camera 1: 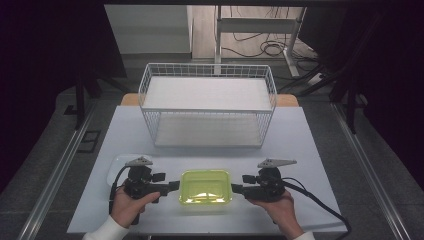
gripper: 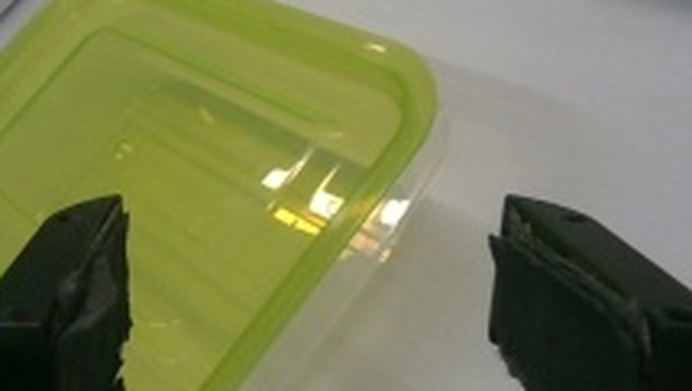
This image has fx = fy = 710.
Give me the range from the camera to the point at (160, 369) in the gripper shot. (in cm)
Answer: 20.1
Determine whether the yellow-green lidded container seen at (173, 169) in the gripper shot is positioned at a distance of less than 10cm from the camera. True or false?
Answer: False
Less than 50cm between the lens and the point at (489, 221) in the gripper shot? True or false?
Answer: True
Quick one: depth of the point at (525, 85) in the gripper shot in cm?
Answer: 21.5
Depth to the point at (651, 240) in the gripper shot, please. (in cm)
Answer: 18.2
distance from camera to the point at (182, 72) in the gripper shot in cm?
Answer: 25.8
